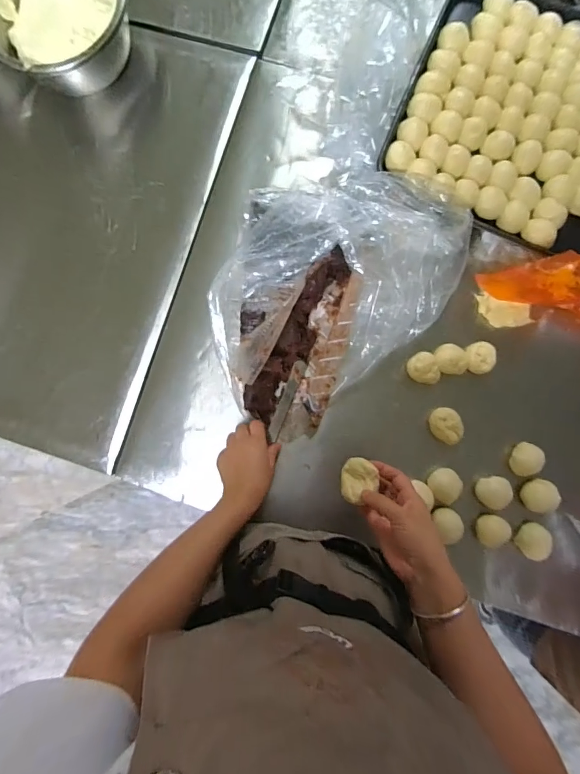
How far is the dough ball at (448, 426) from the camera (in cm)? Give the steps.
Endpoints: (447, 407), (447, 445)
Physical size ≈ 6.4 cm
Size in the image = 445 - 407 = 38 px
Focal length ≈ 400 px
Depth = focal length × physical size / size in the image = 400 × 6.4 / 38 = 67.4 cm
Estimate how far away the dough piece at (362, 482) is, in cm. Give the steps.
Endpoints: (358, 457), (358, 505)
Physical size ≈ 6.3 cm
Size in the image = 505 - 457 = 48 px
Depth = focal length × physical size / size in the image = 400 × 6.3 / 48 = 52.5 cm
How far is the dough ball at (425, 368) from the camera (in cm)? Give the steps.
Endpoints: (405, 369), (439, 369)
Physical size ≈ 5.7 cm
Size in the image = 439 - 405 = 34 px
Depth = focal length × physical size / size in the image = 400 × 5.7 / 34 = 67.1 cm
